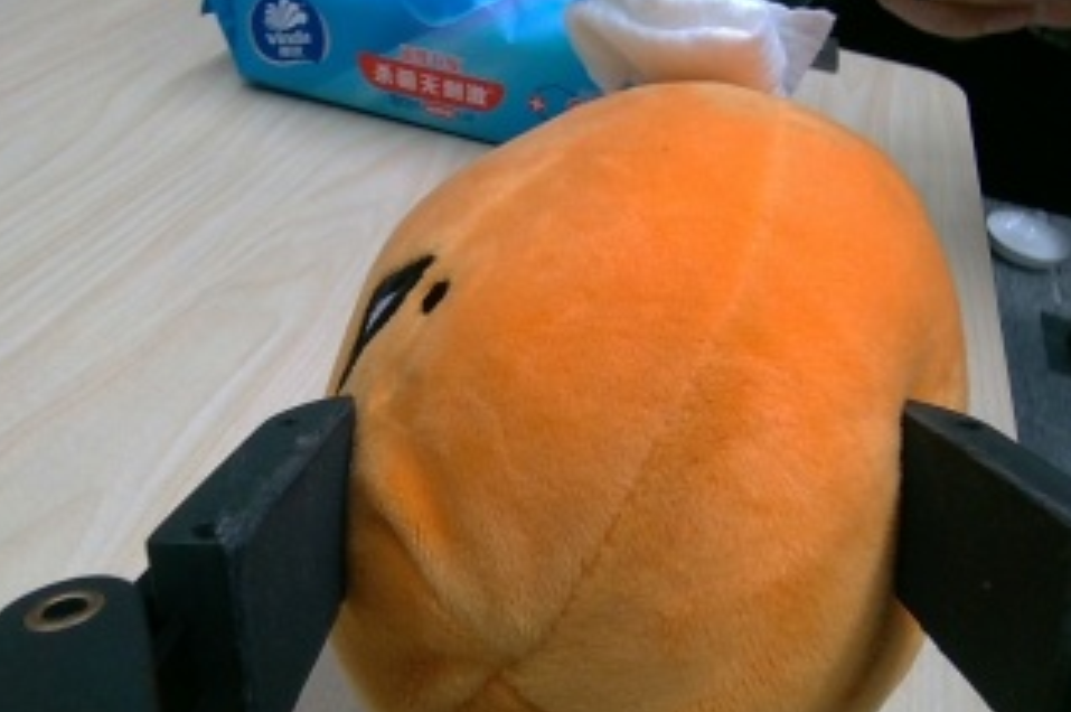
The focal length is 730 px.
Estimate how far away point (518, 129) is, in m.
0.295
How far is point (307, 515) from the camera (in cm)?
7.0
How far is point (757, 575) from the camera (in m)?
0.067
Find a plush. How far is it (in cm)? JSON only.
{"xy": [656, 327], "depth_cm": 7.1}
